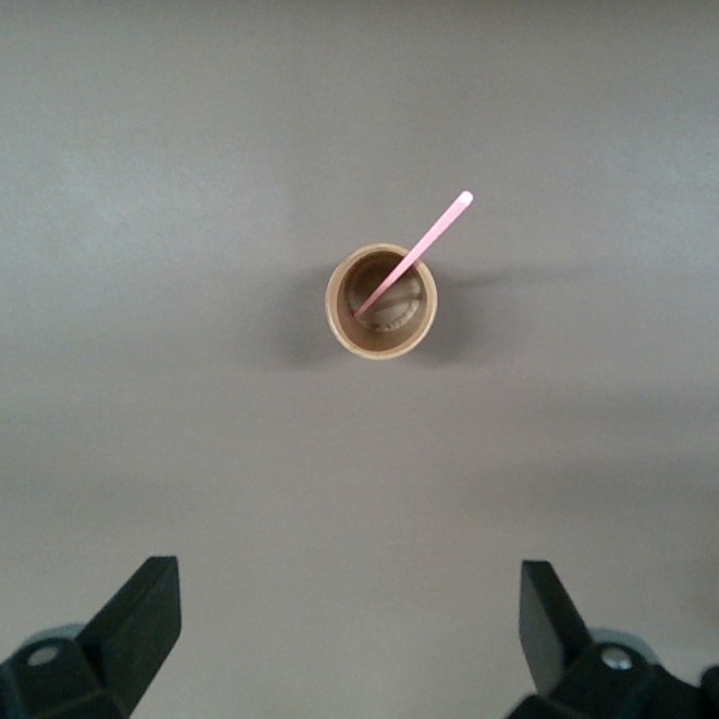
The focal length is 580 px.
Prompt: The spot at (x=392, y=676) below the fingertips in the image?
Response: yes

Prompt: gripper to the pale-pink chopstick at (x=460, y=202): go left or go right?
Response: right

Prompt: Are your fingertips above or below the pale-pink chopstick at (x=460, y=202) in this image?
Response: below

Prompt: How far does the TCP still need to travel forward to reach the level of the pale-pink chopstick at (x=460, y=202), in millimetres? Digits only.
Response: 194

